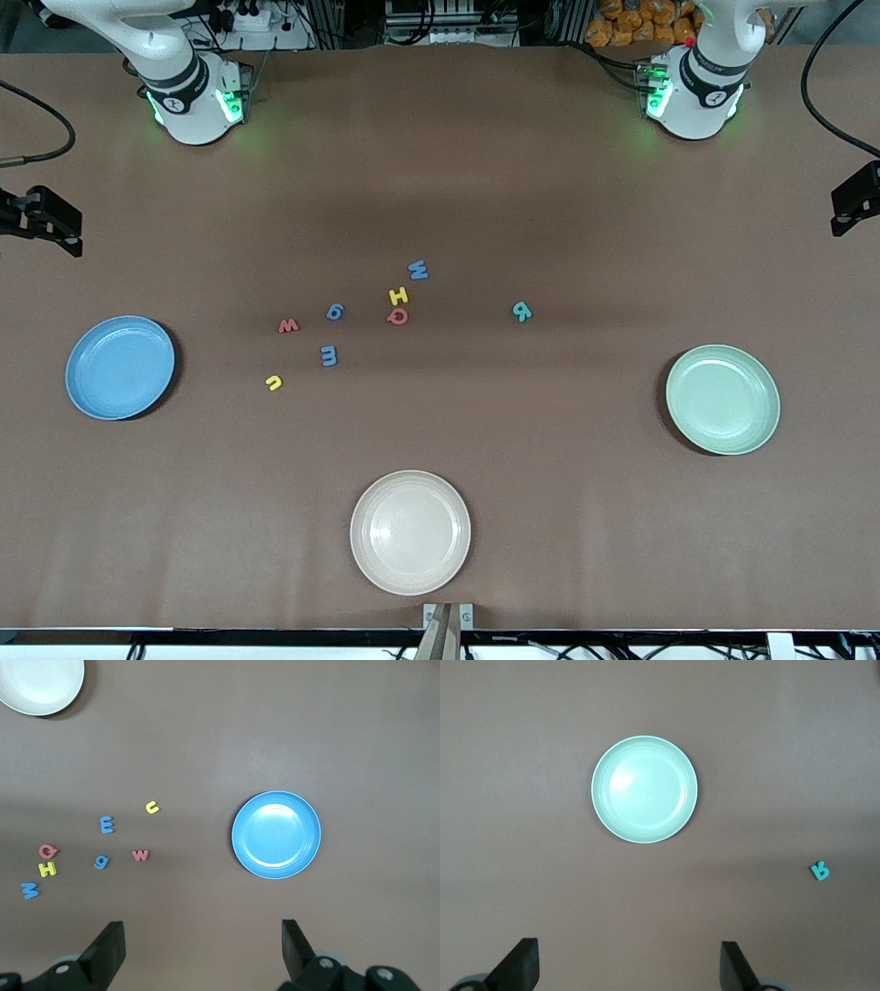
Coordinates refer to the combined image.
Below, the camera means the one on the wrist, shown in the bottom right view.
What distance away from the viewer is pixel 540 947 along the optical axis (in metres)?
0.642

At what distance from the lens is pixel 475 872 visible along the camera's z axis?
0.624m

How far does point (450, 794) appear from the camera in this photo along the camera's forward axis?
0.607 meters

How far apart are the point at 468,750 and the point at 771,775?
23.45 inches

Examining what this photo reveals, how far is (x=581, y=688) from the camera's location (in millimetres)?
589

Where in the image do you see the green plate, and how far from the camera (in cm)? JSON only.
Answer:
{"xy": [644, 789], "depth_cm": 60.3}

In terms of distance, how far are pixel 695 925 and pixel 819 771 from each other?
0.390m

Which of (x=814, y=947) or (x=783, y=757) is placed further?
(x=814, y=947)

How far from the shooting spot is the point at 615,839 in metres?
0.618

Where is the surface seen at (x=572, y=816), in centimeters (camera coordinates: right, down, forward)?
(-17.5, -1.8, 61.3)

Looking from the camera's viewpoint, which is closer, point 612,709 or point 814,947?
point 612,709

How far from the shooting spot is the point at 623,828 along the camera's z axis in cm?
60.3

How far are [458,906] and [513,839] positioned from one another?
19.4cm

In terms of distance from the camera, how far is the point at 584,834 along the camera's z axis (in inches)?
24.31

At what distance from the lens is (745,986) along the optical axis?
11.3 centimetres

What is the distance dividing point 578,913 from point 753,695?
0.551m

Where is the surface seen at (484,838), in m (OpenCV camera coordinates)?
(-0.361, 0.027, 0.617)
